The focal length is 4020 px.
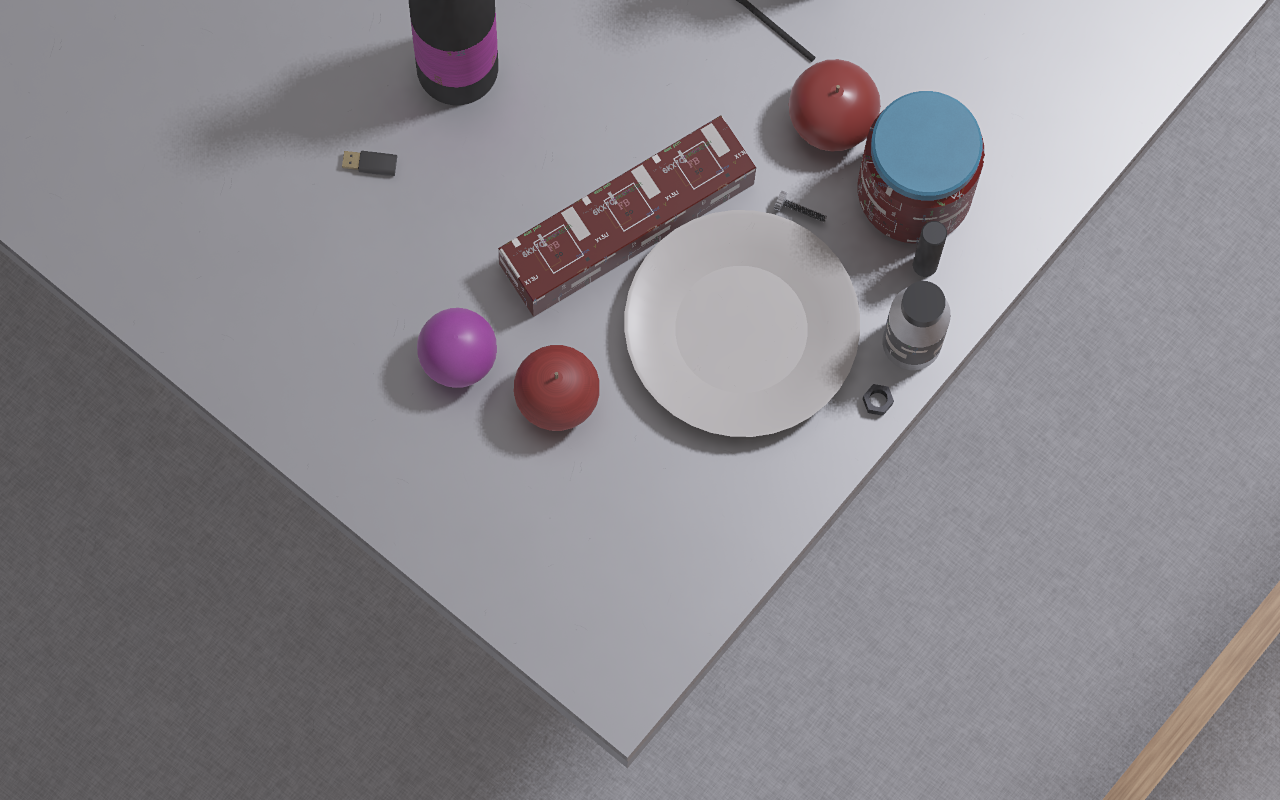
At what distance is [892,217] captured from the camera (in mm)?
2853

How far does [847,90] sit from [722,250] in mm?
145

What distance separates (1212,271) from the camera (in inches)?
151.44

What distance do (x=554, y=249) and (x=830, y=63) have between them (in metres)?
0.240

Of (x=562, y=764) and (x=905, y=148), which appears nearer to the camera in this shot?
(x=905, y=148)

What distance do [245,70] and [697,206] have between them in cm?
34.8

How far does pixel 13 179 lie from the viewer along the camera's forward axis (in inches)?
114.34

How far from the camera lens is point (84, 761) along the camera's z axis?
3.710 metres

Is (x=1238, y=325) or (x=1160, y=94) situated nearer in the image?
(x=1160, y=94)

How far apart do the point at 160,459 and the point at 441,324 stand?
1.014m

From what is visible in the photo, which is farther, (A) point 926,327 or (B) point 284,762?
(B) point 284,762

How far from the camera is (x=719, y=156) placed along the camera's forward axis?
113.13 inches

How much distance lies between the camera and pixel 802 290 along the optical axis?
2885 mm

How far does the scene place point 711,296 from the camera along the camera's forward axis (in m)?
2.885

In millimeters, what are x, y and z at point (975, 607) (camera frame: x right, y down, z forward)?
(314, 194, 3759)

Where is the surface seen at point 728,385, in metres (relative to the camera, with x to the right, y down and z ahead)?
(0.063, -0.010, 2.868)

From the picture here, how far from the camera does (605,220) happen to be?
9.383ft
